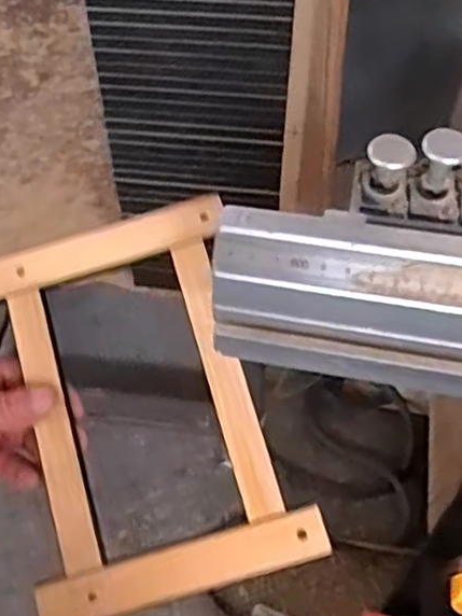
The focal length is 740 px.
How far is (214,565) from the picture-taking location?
1.533ft

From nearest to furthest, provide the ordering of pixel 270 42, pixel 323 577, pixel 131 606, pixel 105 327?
pixel 131 606 < pixel 270 42 < pixel 323 577 < pixel 105 327

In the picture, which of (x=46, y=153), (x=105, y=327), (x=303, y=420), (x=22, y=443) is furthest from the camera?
(x=105, y=327)

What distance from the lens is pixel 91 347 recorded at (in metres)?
1.966

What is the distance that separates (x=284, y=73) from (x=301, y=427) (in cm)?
110.1

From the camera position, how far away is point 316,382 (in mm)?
1675

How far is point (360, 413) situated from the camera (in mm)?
1667

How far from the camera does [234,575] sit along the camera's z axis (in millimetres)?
467

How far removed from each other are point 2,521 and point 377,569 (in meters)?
0.734

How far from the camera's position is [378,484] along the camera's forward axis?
1626 mm

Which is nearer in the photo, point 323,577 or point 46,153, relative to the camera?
point 46,153

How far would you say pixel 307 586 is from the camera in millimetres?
1484

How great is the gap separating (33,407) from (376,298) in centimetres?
25.5

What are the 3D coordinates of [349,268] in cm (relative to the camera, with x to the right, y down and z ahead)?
(5.0, -1.7, 31.7)

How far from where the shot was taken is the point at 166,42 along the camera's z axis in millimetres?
658

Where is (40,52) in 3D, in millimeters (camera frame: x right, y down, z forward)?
(-365, -490, 1345)

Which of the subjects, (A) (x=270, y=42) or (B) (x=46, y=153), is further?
(B) (x=46, y=153)

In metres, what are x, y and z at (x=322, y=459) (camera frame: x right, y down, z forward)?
(0.191, 0.316, 1.637)

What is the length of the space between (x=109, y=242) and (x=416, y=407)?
4.261ft

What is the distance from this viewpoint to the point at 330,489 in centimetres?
162.4

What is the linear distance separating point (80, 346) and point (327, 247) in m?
1.708

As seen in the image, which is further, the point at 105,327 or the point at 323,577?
the point at 105,327
